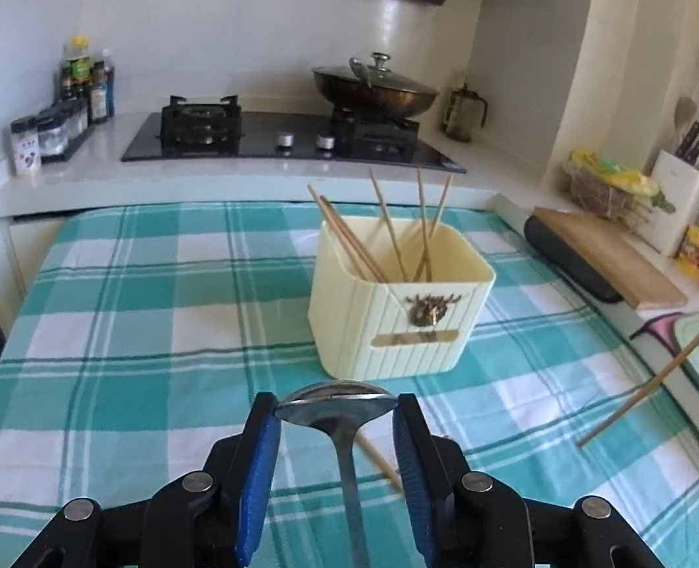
### Give me the depth of the teal-and-white checked tablecloth at 141,328. (in centimeters) Just the number.
40.7

### Give me the depth of the shiny metal spoon at 338,413. (in centimeters) Just the number.
12.2

### Give me the depth of the cream ribbed plastic utensil holder at 397,308. (in centimeters) Just the number.
35.6

### Give me the depth of point 519,126. (in centimeters) Just the number.
103.5

### Give me the depth of point 132,94. (in centimeters) Just the number.
95.6

### Give me the depth of point 183,47. (in centimeters) Just the number.
93.6

